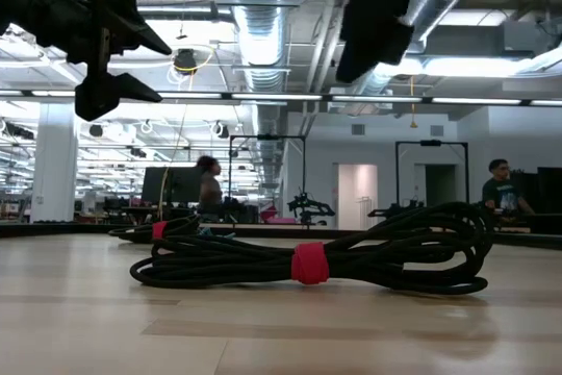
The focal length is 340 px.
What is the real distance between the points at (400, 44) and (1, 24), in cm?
44.5
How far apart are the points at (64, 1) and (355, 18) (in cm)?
34.1
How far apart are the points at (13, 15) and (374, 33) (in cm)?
38.9
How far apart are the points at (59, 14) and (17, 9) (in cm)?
5.1
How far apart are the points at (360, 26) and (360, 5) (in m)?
0.012
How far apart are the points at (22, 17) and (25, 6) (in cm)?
1.3
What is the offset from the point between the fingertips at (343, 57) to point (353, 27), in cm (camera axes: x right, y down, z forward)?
0.0, -0.8, -2.5
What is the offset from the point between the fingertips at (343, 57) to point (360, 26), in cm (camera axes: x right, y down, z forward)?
0.4, -0.8, -2.6
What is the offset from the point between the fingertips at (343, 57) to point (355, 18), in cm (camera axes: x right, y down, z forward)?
0.1, -1.4, -2.5
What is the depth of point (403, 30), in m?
0.257
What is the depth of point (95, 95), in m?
0.401
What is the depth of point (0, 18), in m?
0.394
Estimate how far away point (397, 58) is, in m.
0.298
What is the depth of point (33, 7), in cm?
36.2
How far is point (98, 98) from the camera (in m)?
0.404
